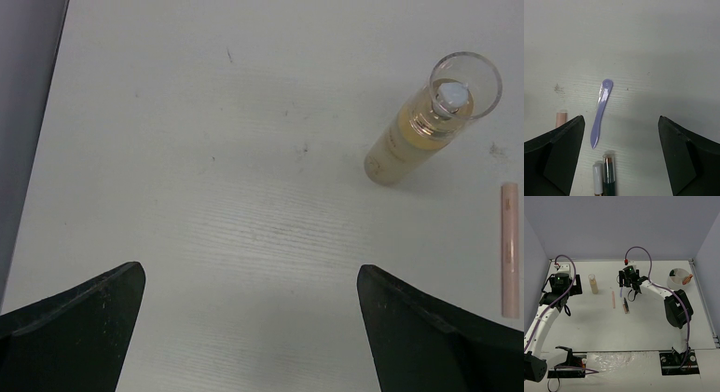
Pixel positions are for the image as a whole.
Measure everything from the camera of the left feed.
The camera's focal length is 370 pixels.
The horizontal offset in the image from the tool tip to the pink stick at (509, 249) is 10 inches to the right.
In the pointing direction, the distance still to close between the jaws and the pink stick at (509, 249) is 5 inches.
